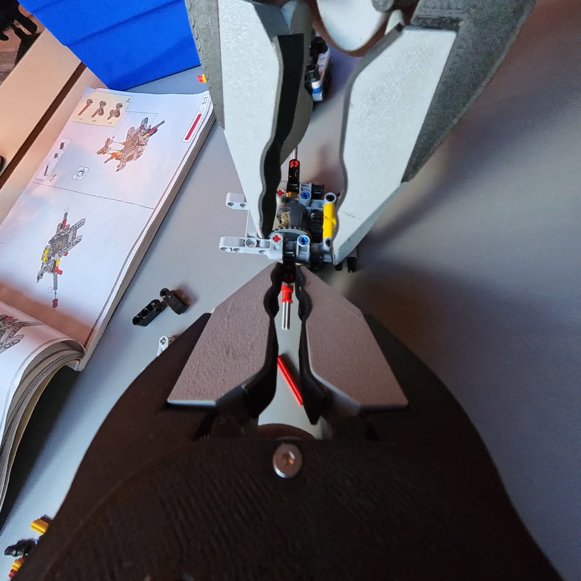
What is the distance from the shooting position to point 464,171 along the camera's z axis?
161mm

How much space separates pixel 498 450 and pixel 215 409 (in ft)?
0.451

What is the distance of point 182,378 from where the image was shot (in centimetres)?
7.1

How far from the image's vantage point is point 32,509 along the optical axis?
161mm

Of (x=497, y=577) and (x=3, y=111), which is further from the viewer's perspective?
(x=3, y=111)

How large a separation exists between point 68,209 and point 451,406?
331 millimetres

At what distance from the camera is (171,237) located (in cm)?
20.4

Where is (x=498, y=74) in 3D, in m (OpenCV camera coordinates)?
(0.150, -0.156, 0.176)

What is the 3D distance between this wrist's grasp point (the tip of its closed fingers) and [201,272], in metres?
0.076

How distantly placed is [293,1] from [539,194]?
0.166 metres

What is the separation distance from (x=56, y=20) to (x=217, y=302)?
0.309m

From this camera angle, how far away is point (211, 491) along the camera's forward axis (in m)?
0.046

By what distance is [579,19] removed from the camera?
0.572 feet

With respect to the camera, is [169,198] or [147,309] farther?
[169,198]

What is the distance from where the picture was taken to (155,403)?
0.211ft

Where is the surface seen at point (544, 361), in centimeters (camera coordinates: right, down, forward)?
(12.7, 3.5, 12.2)

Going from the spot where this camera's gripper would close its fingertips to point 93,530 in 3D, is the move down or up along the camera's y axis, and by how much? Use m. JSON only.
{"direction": "down", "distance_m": 0.056}

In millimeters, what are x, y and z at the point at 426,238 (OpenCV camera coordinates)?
(86, -33, 154)

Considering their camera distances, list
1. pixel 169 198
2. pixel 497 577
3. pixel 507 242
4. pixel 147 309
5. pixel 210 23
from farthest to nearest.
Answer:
pixel 169 198
pixel 147 309
pixel 507 242
pixel 210 23
pixel 497 577

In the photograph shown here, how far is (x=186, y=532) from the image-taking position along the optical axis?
1.61 inches

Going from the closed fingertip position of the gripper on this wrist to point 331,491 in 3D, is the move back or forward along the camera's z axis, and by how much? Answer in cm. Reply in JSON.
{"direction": "back", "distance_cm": 10.7}

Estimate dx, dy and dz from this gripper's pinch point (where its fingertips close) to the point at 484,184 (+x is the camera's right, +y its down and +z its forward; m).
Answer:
(0.124, -0.053, 0.003)

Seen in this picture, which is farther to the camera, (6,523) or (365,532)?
(6,523)

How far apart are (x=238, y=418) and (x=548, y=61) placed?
29.4 cm

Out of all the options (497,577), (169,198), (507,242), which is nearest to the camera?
(497,577)

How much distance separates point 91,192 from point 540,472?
1.239ft

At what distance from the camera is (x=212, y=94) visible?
0.097 m
